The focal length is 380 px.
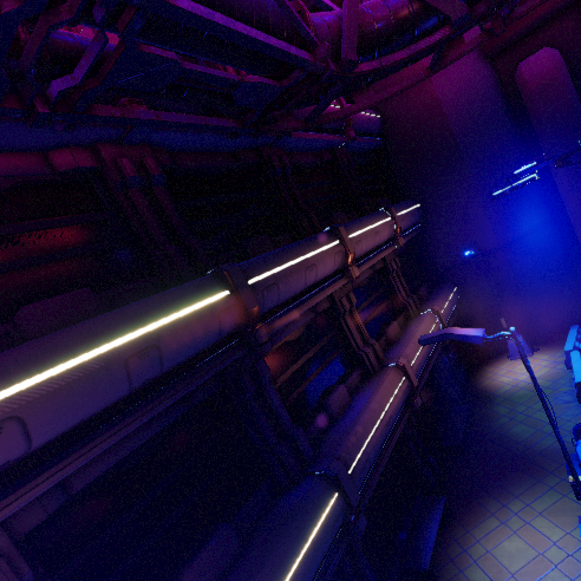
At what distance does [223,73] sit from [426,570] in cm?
1175

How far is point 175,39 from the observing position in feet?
20.4

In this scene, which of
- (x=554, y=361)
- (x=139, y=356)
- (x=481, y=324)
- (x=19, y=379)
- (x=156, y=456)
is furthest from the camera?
(x=481, y=324)

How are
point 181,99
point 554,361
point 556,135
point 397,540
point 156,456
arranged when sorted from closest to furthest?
1. point 156,456
2. point 181,99
3. point 397,540
4. point 556,135
5. point 554,361

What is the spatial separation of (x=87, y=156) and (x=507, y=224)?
58.0 ft

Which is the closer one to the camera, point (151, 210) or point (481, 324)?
point (151, 210)

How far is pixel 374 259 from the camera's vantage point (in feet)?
44.6

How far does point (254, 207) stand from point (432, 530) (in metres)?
10.3

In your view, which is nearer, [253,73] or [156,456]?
[156,456]

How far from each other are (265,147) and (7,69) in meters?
7.10

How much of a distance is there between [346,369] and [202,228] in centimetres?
592

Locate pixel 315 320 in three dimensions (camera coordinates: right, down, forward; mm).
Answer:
(802, 938, 11279)

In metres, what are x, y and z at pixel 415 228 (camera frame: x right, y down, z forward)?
(6.25, -3.03, 18.57)

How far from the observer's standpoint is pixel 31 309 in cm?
572

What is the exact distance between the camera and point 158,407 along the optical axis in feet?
19.3

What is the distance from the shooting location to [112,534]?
5.59 metres

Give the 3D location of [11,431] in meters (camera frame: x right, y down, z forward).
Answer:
(-3.03, 1.56, 4.31)

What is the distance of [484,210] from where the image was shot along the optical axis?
58.4 feet

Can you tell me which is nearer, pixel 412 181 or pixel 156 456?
pixel 156 456

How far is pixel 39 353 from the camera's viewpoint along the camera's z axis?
4834 mm

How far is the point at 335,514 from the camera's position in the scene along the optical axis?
7.22 metres

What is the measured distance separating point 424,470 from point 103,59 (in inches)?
522

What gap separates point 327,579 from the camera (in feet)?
22.7
